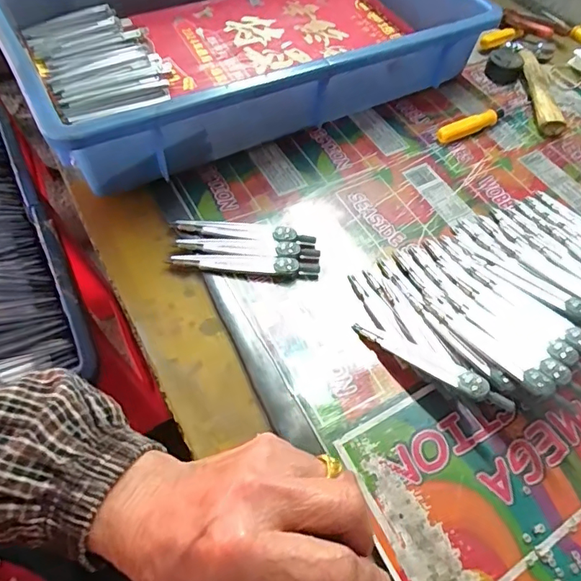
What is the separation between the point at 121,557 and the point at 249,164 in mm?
305

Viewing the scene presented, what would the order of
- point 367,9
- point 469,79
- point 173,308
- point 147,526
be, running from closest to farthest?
point 147,526 → point 173,308 → point 469,79 → point 367,9

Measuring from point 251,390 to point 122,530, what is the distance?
10.6 cm

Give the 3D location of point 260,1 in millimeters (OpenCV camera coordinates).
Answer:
(-37, -353, 563)

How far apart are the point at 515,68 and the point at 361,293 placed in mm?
348

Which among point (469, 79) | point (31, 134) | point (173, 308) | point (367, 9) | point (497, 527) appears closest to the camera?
point (497, 527)

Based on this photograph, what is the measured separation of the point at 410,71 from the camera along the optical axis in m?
0.438

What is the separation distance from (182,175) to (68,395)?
21.9 centimetres

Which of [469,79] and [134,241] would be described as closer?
[134,241]

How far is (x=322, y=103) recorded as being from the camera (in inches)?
16.43

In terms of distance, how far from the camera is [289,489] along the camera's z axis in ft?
0.688

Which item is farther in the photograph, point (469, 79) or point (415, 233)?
point (469, 79)

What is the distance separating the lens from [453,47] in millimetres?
436

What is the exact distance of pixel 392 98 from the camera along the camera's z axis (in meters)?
0.470

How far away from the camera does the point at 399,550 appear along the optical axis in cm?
26.5

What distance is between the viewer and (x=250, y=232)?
377mm

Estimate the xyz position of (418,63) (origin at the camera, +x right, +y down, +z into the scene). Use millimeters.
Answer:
(122, -217, 434)

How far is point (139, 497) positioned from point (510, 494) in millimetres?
208

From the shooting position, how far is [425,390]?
31.6cm

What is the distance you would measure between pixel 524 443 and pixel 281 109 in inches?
12.22

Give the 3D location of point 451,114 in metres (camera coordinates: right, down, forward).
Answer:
(0.167, -0.183, 0.473)

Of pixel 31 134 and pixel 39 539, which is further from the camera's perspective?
pixel 31 134

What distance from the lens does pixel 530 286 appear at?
1.076 feet
